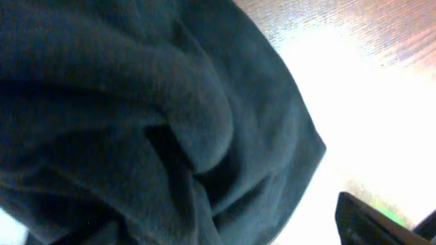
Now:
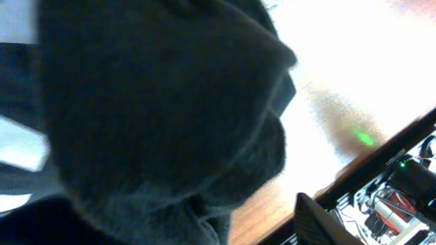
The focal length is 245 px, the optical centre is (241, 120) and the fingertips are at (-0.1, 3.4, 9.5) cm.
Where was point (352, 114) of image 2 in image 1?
[378, 200]
